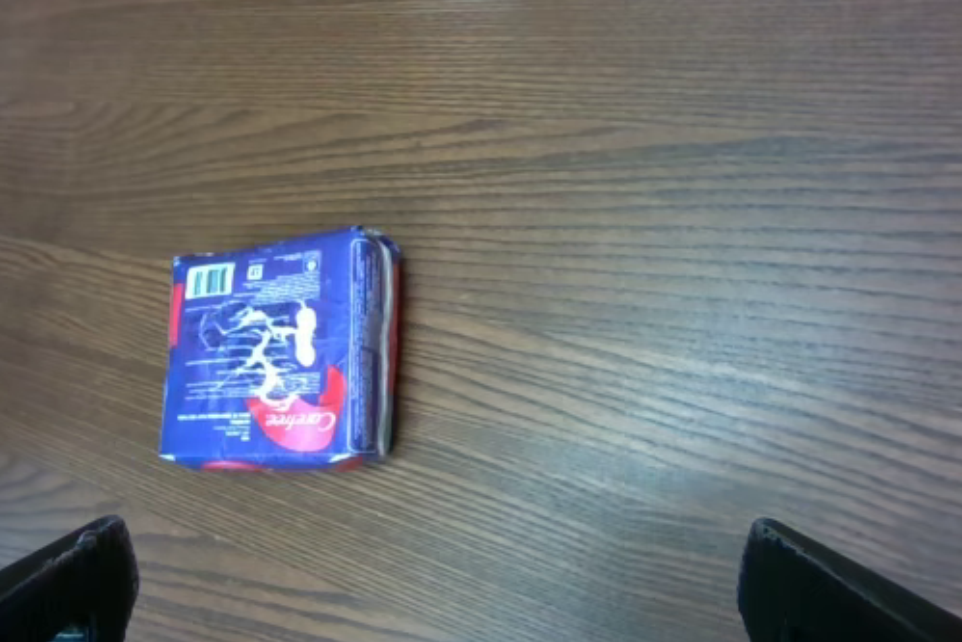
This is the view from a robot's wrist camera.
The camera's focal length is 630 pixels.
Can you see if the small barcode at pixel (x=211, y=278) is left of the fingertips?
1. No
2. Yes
2
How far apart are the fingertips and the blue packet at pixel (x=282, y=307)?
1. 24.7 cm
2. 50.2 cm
1
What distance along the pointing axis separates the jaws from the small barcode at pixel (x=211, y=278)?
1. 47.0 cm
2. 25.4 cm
2
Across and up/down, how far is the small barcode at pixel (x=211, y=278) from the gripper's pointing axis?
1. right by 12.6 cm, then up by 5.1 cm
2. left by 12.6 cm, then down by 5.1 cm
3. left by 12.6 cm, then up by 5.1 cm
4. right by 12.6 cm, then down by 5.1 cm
2
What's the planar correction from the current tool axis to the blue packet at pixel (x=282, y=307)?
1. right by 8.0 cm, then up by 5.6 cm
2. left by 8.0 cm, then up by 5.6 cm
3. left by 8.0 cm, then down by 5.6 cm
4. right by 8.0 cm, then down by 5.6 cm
3
